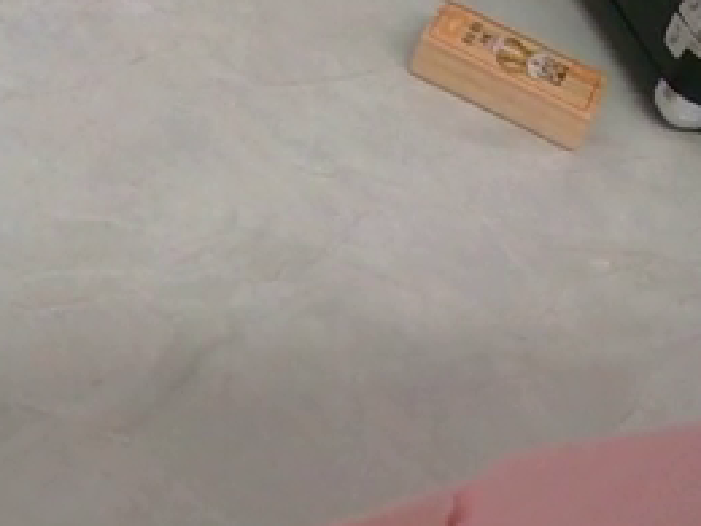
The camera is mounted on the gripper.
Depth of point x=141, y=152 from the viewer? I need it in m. ~0.29 metres
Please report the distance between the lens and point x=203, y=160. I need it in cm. ~29 centimetres
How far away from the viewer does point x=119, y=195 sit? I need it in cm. ~27 centimetres
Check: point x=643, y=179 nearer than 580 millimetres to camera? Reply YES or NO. YES
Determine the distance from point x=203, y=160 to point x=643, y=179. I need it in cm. ~14 centimetres
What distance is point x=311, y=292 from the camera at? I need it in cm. ~27 centimetres
